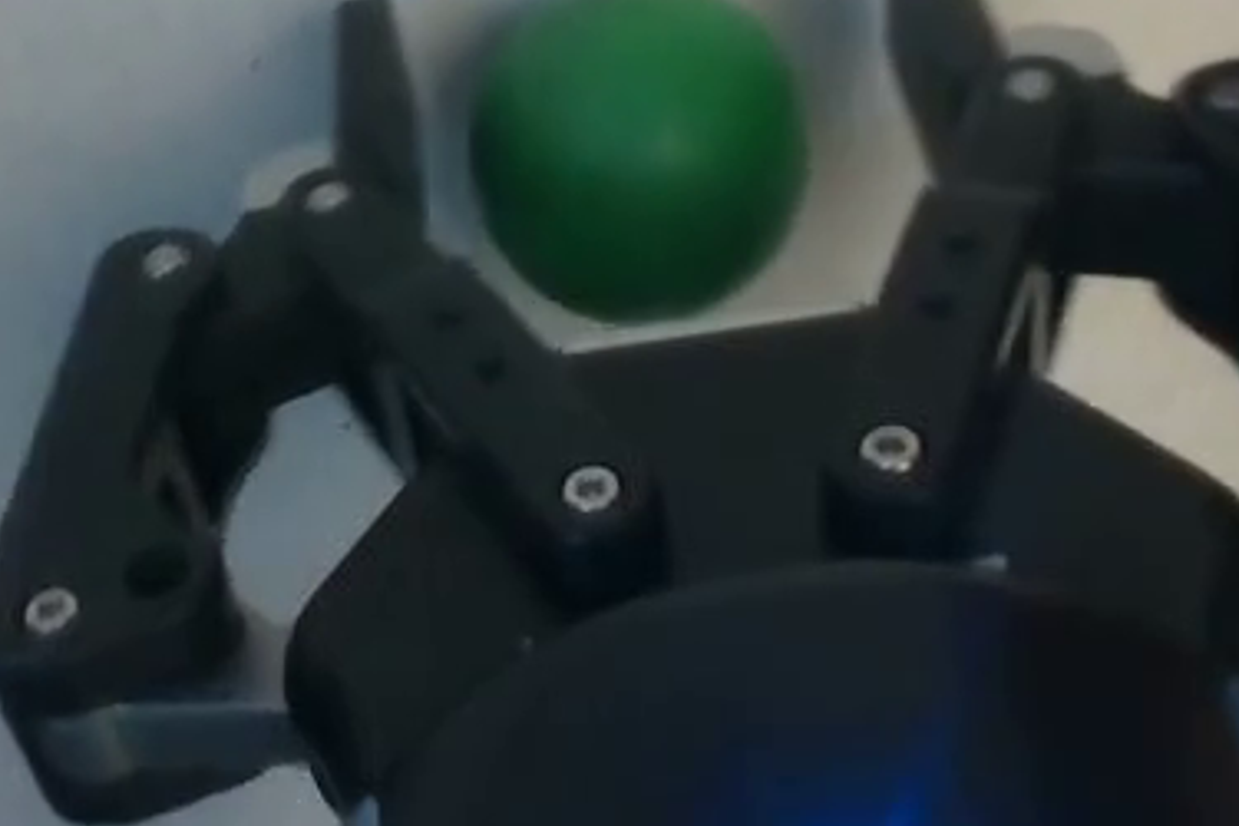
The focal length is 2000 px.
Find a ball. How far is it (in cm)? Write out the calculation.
Pixel: (639, 143)
Edges: (471, 161), (807, 134)
Size in the image = √((807 - 471)² + (161 - 134)²) = 337 px
Real size ≈ 4.2 cm
Depth = focal length · real size / size in the image = 2000 · 4.2 / 337 = 24.9 cm
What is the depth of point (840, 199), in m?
0.286
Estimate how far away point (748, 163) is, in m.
0.241
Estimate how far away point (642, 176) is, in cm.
23.9
